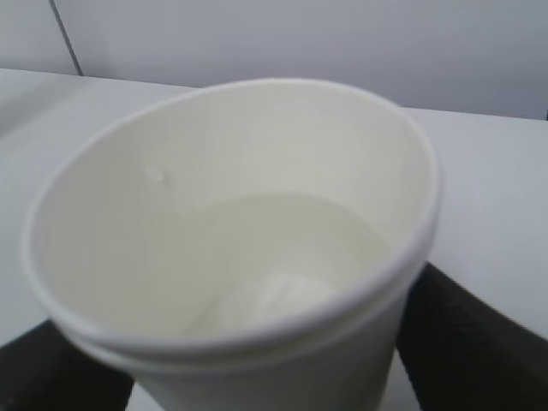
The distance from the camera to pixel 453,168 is 21.3 cm.
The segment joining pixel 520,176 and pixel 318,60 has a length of 16.8 cm.
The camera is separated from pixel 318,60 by 31.3 cm.
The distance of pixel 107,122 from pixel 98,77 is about 12.8 cm.
